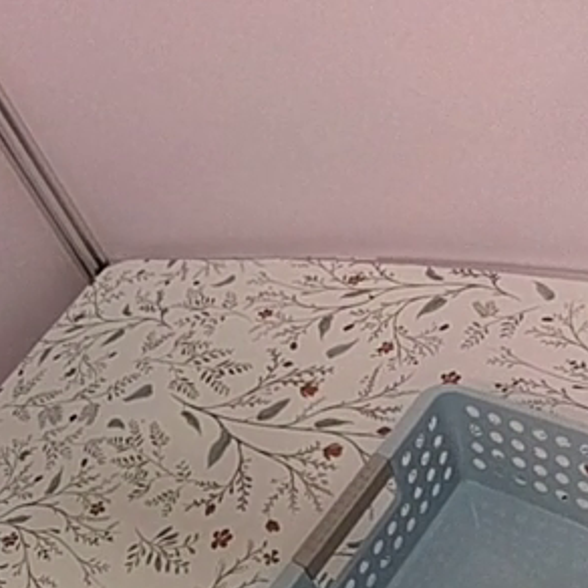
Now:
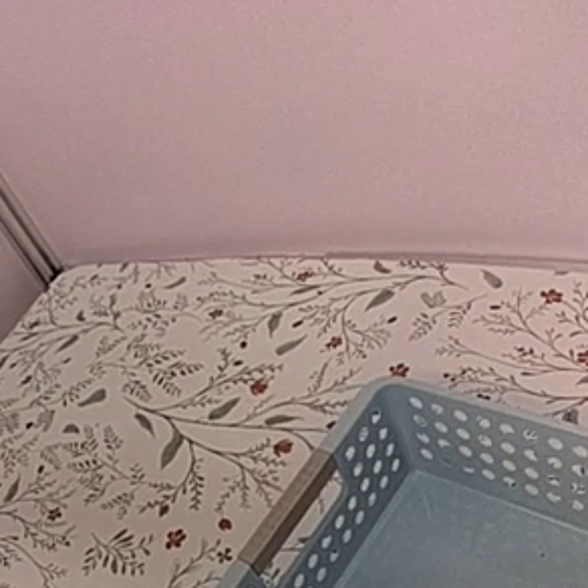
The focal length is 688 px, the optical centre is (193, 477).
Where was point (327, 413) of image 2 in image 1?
[377, 418]
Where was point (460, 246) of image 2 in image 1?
[512, 257]
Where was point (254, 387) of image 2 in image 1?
[304, 389]
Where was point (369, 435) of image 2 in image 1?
[425, 443]
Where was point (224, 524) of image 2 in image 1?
[271, 526]
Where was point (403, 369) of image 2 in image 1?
[455, 377]
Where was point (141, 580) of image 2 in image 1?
[186, 579]
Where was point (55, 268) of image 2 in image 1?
[101, 262]
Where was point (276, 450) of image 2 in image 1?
[326, 453]
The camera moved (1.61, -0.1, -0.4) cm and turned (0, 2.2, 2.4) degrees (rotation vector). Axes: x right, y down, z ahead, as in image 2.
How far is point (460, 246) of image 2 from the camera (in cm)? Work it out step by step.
In image 1: (512, 257)
Lens distortion: too large to triangulate
Depth ~ 56.4 cm
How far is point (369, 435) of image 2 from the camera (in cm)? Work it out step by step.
In image 1: (425, 443)
Lens distortion: too large to triangulate
Depth ~ 39.9 cm
